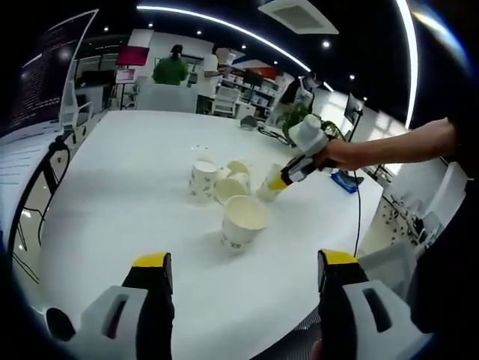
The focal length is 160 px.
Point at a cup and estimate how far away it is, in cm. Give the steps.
Location: (245, 217)
Edges: (222, 223), (266, 225)
Apparent size = √((266 - 222)² + (225 - 223)²) = 44 px
Actual size ≈ 6.8 cm
Distance = focal length · actual size / apparent size = 160 · 6.8 / 44 = 24.7 cm
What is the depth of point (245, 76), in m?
3.172
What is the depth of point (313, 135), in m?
0.299
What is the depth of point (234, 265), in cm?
25.3
